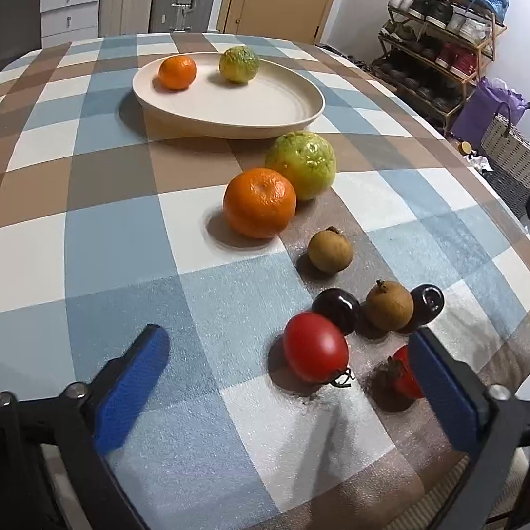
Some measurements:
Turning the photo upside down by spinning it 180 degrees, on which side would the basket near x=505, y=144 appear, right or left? left
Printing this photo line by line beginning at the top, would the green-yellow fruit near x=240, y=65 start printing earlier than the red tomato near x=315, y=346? yes
